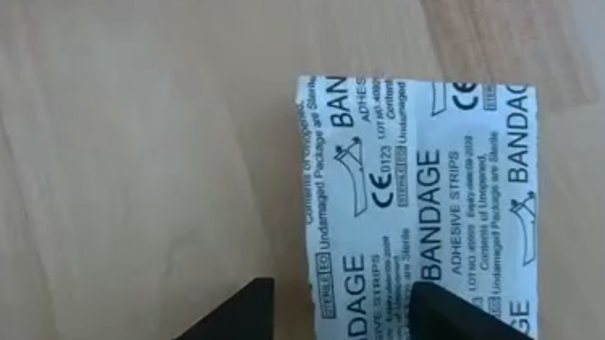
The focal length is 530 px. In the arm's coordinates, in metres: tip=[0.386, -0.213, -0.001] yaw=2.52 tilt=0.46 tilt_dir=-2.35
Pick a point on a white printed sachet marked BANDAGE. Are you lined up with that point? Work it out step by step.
White printed sachet marked BANDAGE: pixel (418, 190)
Spot straight below the gripper: (341, 302)
Error right in the image ≈ 0.015 m
Error up in the image ≈ 0.023 m
Image right, in the arm's axes = (cos(yaw), sin(yaw)) = (cos(2.52), sin(2.52)) = (-0.813, 0.582)
Image up, in the arm's axes = (-sin(yaw), cos(yaw)) = (-0.582, -0.813)
Move = error right × image right + error up × image up = 0.015 × (-0.813, 0.582) + 0.023 × (-0.582, -0.813) = (-0.026, -0.010) m
Target = tip + move = (0.386, -0.213) + (-0.026, -0.010) = (0.360, -0.223) m
Length of the move = √((-0.026)² + (-0.010)²) = 0.028 m
Lined up (within 0.02 m)? 0.028 ≥ 0.02, so no
